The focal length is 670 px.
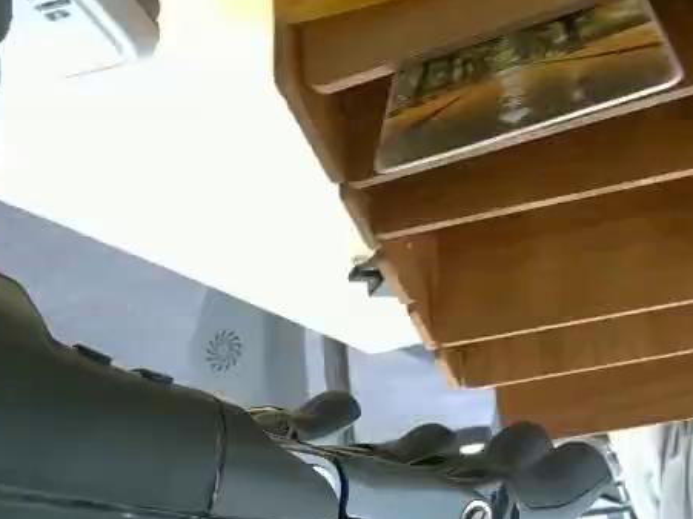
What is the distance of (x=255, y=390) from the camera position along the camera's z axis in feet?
4.739

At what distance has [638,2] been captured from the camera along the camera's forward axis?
0.122 meters

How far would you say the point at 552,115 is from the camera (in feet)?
0.348

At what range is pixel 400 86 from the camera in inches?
5.46
